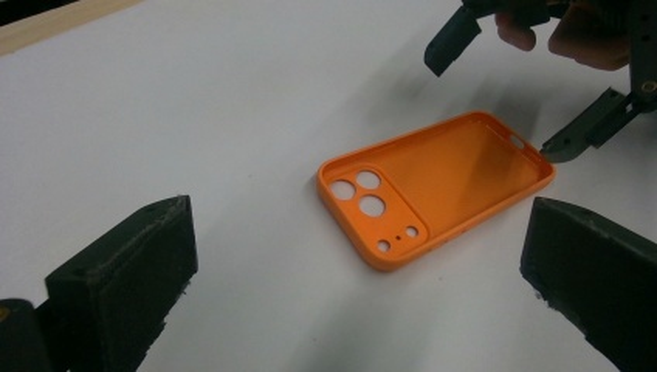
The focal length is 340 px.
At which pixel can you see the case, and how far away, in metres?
(433,186), 0.215 metres

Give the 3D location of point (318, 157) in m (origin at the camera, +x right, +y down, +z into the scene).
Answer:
(-0.007, -0.019, 0.226)

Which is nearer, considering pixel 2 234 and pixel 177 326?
pixel 177 326

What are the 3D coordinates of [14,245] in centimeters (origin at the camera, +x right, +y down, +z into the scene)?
(-15.9, 3.0, 17.0)

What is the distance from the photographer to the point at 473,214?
0.667 feet

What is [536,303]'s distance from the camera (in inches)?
6.81

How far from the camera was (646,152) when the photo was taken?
259 millimetres

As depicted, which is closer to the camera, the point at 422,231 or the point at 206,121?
the point at 422,231

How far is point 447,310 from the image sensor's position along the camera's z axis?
0.166m

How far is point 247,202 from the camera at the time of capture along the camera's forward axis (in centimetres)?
19.8

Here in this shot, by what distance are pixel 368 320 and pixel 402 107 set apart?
0.171 m

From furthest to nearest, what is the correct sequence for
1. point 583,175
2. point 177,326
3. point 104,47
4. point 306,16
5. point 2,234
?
point 306,16 > point 104,47 > point 583,175 > point 2,234 > point 177,326

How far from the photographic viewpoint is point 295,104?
0.260 m

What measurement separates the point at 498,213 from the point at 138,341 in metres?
0.200

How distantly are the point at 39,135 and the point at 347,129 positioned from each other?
8.10 inches

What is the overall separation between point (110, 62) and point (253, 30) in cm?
12.8

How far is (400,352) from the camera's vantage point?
15.2 cm

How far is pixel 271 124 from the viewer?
24.3 centimetres
